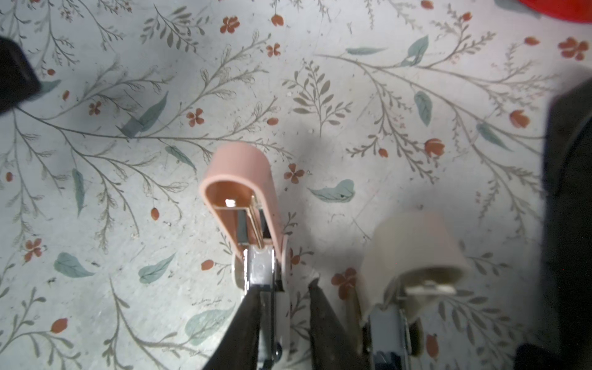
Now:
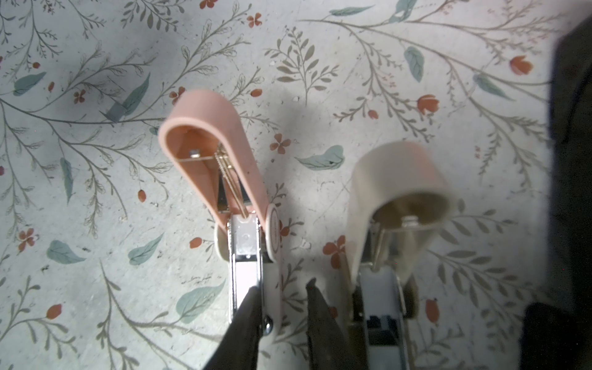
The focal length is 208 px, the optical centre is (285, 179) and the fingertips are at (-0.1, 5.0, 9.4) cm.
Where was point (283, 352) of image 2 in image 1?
out of view
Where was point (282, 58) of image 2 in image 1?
[299, 90]
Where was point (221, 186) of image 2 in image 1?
[244, 222]
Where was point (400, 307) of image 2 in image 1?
[406, 346]
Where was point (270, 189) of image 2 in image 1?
[283, 218]
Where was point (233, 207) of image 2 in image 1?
[251, 238]
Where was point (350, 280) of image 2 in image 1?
[361, 317]
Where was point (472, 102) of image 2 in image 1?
[474, 149]
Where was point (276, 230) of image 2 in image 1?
[288, 259]
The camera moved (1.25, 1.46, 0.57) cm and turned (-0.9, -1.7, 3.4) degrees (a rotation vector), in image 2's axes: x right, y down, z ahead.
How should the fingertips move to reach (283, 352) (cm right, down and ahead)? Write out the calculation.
Match in image 1: out of view, so can't triangulate
Estimated depth ≈ 10.6 cm
Right of the camera ≈ 0.0 cm
Down from the camera ≈ 8.3 cm
Offset = (right, down, depth) − fingertips = (0.0, 8.3, 10.6) − (-0.1, 5.0, 9.4) = (0.1, 3.3, 1.2) cm
If I closed now, would that point be between the fingertips? no
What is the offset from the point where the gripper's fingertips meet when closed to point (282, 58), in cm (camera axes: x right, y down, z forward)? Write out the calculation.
Match in image 1: (299, 90)
Lens distortion: small
Without the rotation = (299, 90) rotated by (0.9, 1.7, -3.4) degrees = (300, 85)
Shift in y = 85 − 58 = 27 px
Pixels from centre = 85 − 179 = -94 px
Depth = (focal length × move down − pixels from centre × move ahead) / shift = (208 × 1.46 − (-94) × 0.57) / 27 = (303.68 − (-53.58)) / 27 = 357.26 / 27 = 13.2 cm
Right of the camera ≈ -0.1 cm
Down from the camera ≈ -7.2 cm
Offset = (right, down, depth) − fingertips = (-0.1, -7.2, 13.2) − (-0.1, 5.0, 9.4) = (0.0, -12.2, 3.8) cm
If I closed now, would that point be between the fingertips? no
